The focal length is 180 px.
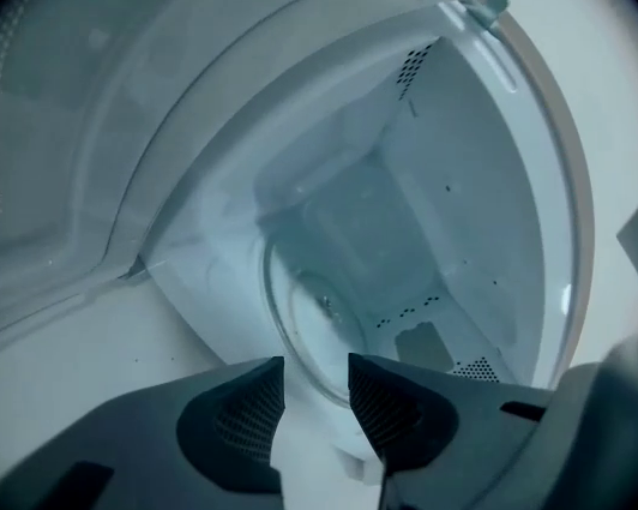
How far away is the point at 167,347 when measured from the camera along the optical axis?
0.097 meters

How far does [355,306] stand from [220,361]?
23.2cm

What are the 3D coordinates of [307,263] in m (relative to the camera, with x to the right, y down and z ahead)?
(-0.015, 0.011, 0.245)

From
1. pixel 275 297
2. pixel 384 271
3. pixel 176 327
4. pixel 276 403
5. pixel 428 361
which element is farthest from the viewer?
pixel 384 271

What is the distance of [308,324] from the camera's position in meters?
0.185

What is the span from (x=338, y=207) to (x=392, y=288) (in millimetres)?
180

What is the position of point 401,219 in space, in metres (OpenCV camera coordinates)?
(0.138, -0.061, 0.289)

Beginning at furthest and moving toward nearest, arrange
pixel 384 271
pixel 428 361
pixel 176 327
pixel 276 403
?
pixel 384 271, pixel 428 361, pixel 176 327, pixel 276 403

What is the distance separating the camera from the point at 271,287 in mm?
164

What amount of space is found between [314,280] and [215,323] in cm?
14.5

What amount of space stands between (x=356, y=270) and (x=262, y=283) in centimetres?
19.0

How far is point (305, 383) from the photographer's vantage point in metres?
0.131

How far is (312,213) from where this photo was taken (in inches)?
10.89

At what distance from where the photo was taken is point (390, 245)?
0.986 ft

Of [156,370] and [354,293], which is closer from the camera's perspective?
[156,370]

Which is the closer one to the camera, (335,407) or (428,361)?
(335,407)

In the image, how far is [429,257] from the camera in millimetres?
305

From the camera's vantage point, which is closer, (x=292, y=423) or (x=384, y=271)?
(x=292, y=423)

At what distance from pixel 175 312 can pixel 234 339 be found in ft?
0.175

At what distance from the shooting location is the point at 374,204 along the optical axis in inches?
11.02

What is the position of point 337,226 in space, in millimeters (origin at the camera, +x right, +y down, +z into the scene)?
(30, -46, 286)

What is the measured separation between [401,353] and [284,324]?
208 millimetres

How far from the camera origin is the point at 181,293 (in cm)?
10.7
